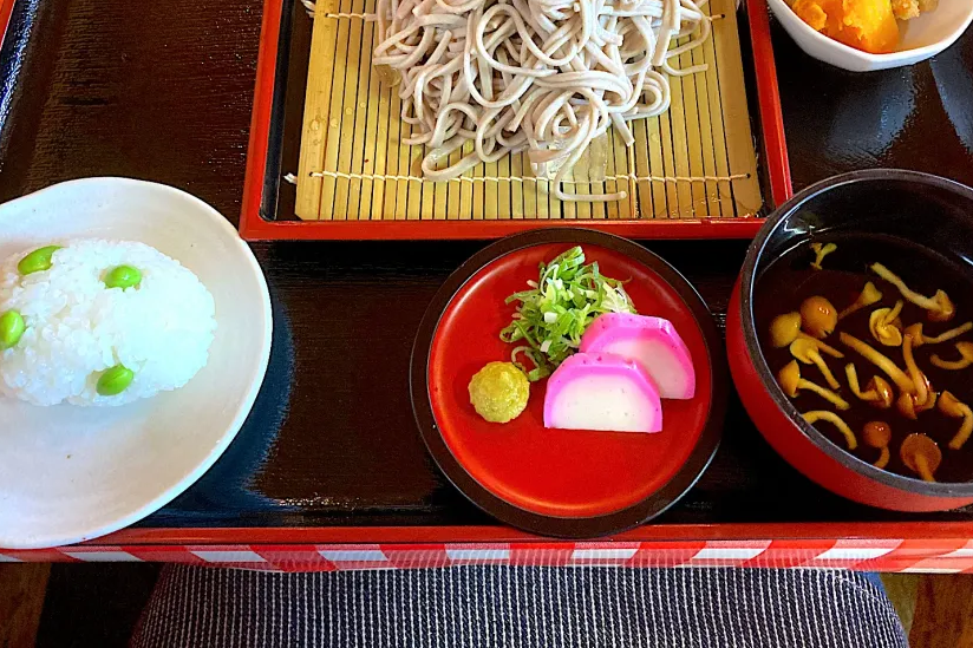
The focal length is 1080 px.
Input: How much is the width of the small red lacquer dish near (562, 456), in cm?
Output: 11.6
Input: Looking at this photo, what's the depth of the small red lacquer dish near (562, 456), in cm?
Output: 39.3
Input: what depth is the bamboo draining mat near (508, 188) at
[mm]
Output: 470
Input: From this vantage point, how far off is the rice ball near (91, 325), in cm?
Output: 39.9
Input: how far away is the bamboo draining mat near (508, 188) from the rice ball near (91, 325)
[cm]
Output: 17.8
